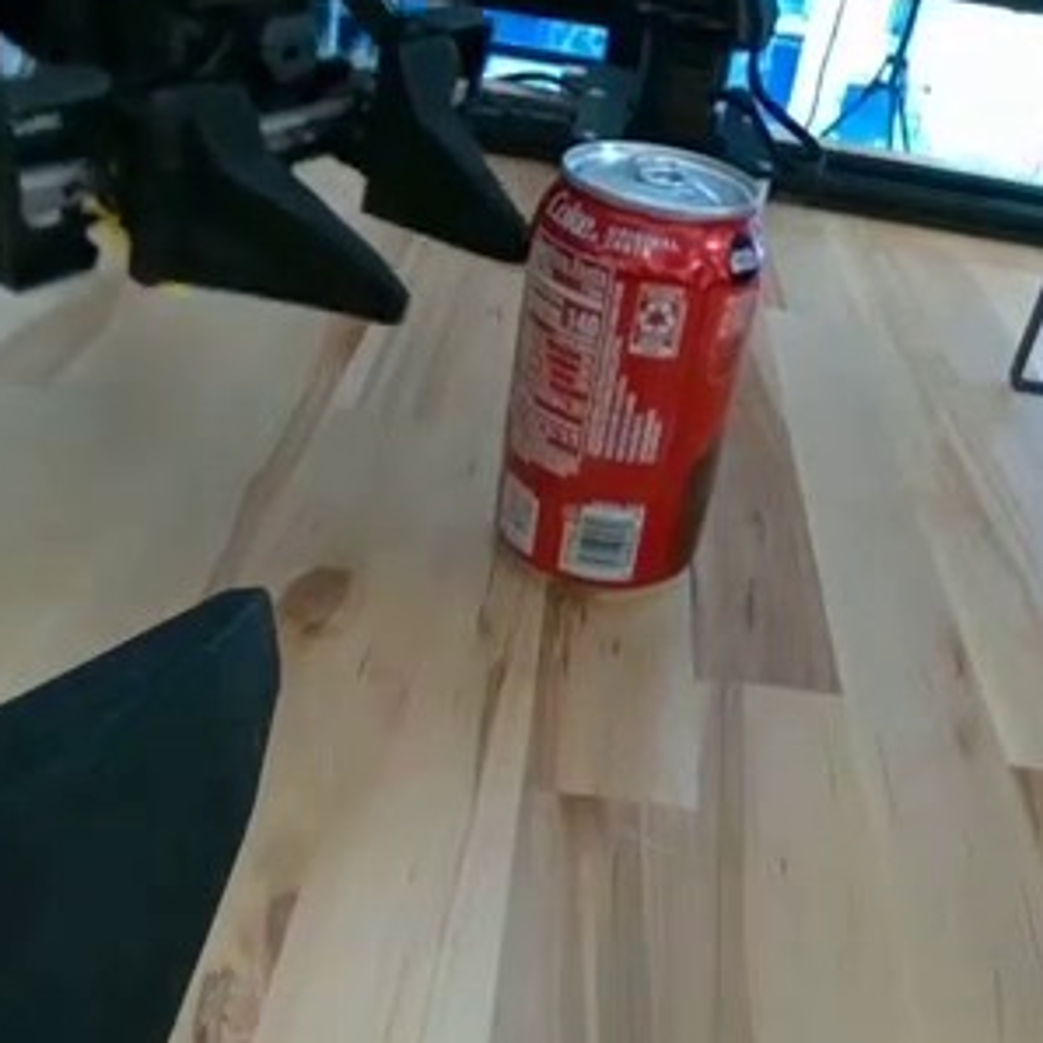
length estimate for the red Coca-Cola can at (645, 264)	12.6 cm
range to the red Coca-Cola can at (645, 264)	29.1 cm
the red Coca-Cola can at (645, 264) width (real)	6.1 cm
